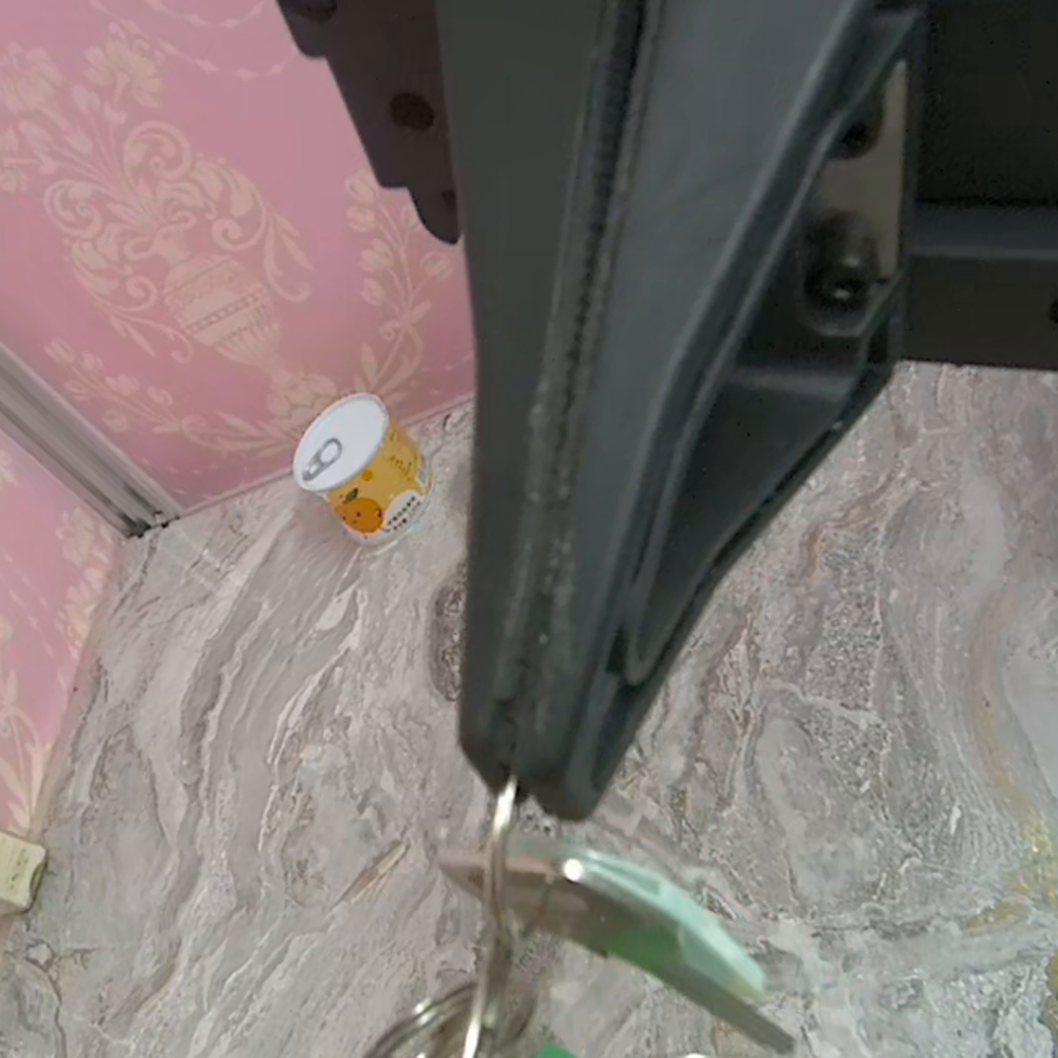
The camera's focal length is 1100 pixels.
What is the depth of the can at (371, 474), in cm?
71.2
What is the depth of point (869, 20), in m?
0.095
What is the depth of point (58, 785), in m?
0.809
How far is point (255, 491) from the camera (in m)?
0.870
